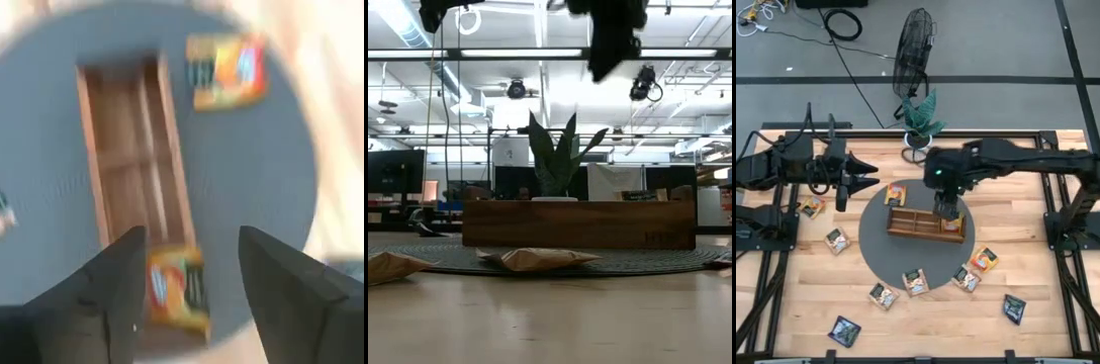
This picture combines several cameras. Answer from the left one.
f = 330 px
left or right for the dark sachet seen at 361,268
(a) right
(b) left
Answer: a
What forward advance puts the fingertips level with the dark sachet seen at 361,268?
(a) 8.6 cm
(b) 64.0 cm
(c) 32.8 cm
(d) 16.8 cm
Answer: d
